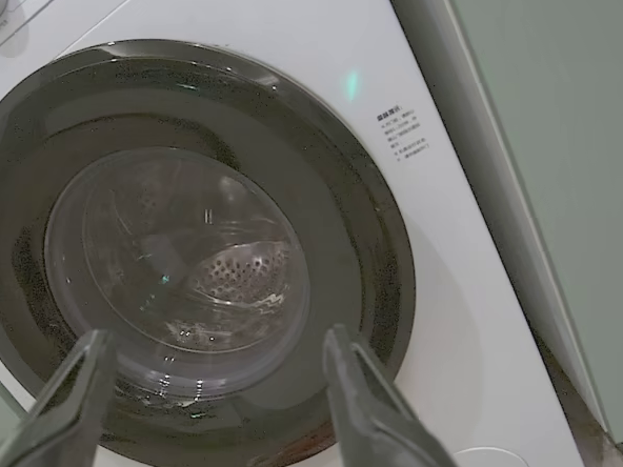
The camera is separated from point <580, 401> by 71 cm.
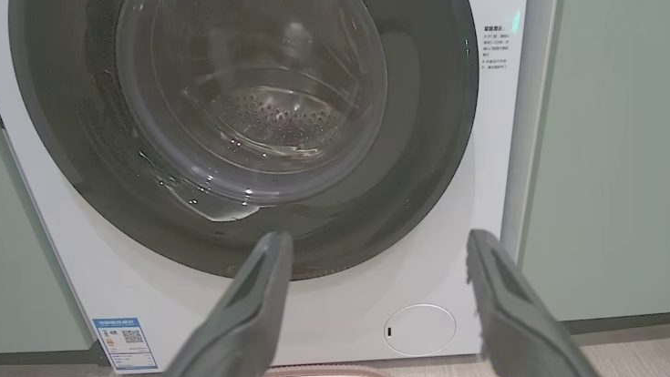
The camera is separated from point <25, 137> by 56 cm.
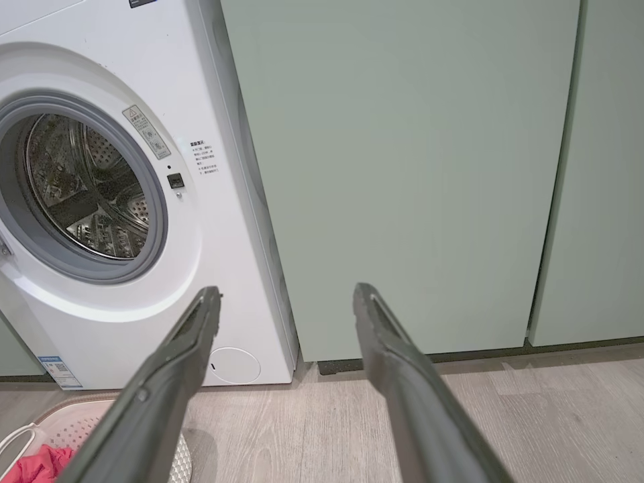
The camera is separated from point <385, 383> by 8 cm.
